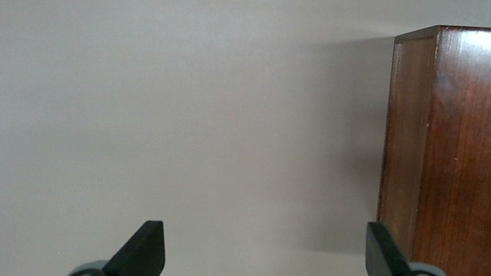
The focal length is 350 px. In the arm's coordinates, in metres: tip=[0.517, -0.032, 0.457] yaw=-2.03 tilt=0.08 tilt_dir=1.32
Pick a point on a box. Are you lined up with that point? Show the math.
Box: pixel (479, 159)
Spot straight below the gripper: (301, 117)
Gap right in the image ≈ 0.215 m
Gap up in the image ≈ -0.024 m
Image right, in the arm's axes = (cos(yaw), sin(yaw)) = (cos(-2.03), sin(-2.03)) = (-0.443, -0.896)
Image up, in the arm's axes = (-sin(yaw), cos(yaw)) = (0.896, -0.443)
Move = gap right × image right + gap up × image up = 0.215 × (-0.443, -0.896) + (-0.024) × (0.896, -0.443) = (-0.117, -0.182) m
New position = tip + move = (0.517, -0.032) + (-0.117, -0.182) = (0.400, -0.214) m
Distance to move = √((-0.117)² + (-0.182)²) = 0.216 m
Lined up (within 0.02 m)? 0.216 ≥ 0.02, so no
